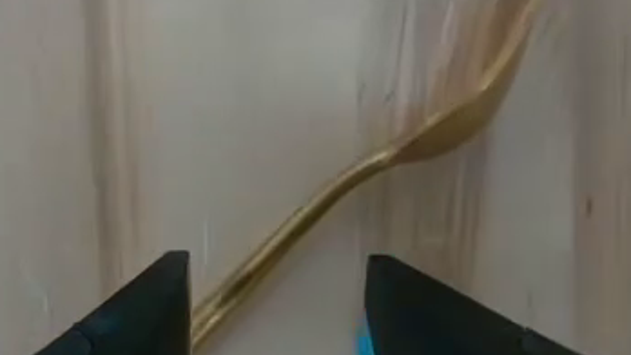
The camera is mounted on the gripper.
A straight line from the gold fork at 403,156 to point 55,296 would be 82 mm long.
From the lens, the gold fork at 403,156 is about 127 mm away.
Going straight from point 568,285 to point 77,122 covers 110 mm.
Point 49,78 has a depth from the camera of 120 mm.
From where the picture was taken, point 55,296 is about 124 mm away.
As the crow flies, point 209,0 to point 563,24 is 72 mm.
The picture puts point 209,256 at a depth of 126 mm.
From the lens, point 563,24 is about 127 mm away.
